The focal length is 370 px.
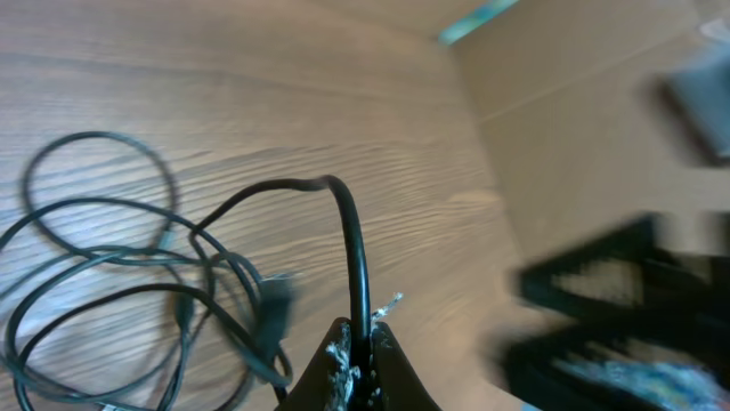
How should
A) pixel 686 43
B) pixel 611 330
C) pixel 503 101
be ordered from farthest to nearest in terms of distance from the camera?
1. pixel 503 101
2. pixel 686 43
3. pixel 611 330

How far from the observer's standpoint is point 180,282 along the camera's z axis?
34.7 centimetres

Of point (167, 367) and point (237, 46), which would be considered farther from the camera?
point (237, 46)

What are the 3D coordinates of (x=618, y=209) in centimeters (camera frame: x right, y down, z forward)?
(51.1, 0.7, 74.3)

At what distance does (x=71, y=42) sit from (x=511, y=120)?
31.49 inches

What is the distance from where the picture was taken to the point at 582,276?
0.612 ft

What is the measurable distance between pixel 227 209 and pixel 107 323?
0.490ft

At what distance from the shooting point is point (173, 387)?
31.9 centimetres

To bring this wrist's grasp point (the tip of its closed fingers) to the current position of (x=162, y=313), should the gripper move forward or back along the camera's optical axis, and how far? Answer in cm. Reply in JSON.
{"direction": "forward", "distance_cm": 23.4}

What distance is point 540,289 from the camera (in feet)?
0.642

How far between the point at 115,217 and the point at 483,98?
80.4 centimetres

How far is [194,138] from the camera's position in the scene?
39.5cm

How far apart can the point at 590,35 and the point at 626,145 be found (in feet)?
0.750

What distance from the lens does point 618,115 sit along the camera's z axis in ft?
2.358

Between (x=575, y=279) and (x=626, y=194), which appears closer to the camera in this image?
(x=575, y=279)

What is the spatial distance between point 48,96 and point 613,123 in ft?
2.847

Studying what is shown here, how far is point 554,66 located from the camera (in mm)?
778

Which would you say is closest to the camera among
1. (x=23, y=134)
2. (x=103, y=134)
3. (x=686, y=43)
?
(x=23, y=134)

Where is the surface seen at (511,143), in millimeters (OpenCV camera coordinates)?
(339, -147, 863)

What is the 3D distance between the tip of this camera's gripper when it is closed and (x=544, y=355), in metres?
0.058

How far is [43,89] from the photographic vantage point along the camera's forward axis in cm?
31.2

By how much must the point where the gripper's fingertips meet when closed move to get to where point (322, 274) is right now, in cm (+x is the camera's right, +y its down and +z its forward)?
(-5.4, 5.2, 36.9)

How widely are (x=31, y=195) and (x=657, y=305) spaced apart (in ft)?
1.284

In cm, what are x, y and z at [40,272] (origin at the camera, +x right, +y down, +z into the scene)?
(-24.8, 5.0, 27.9)

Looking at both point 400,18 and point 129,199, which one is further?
point 400,18

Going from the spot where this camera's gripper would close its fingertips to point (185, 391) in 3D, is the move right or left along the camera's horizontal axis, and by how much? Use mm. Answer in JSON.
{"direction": "left", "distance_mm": 159}

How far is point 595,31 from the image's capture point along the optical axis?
72.0 cm
